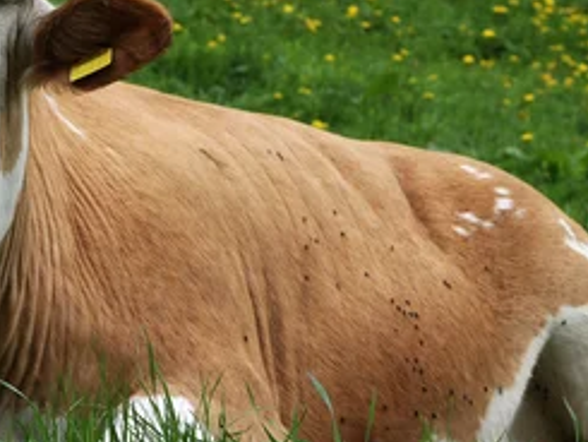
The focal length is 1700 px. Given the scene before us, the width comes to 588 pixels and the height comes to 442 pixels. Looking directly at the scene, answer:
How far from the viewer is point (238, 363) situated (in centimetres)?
462

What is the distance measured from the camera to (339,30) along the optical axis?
12.8 meters

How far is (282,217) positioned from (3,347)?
1.22 m

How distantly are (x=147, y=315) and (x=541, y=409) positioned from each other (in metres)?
1.98

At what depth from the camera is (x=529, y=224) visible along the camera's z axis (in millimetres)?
5940

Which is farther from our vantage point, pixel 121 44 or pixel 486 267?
pixel 486 267

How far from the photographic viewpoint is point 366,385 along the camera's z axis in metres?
5.17

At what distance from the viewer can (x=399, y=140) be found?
10188 millimetres

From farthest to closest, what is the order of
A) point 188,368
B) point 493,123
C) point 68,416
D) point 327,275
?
point 493,123 → point 327,275 → point 188,368 → point 68,416

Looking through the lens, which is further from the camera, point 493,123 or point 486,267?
point 493,123

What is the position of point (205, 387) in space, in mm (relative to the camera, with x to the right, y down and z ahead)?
(-213, 400, 4098)

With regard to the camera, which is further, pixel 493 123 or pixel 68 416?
pixel 493 123

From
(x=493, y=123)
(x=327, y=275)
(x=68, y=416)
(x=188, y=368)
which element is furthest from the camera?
(x=493, y=123)

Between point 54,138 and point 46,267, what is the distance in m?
0.49

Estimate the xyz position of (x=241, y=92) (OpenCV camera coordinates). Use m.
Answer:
(-0.33, -0.81, 10.75)

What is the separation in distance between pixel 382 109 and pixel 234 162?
5.65 meters

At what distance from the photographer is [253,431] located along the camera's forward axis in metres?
4.47

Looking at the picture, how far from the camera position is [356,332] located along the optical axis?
5.25 m

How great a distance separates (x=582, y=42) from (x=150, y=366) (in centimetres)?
1016

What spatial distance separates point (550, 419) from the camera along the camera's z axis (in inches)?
236

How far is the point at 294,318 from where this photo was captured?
5087 mm

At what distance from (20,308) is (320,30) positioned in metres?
8.60

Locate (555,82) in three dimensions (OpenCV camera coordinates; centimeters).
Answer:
(193, -102, 1278)
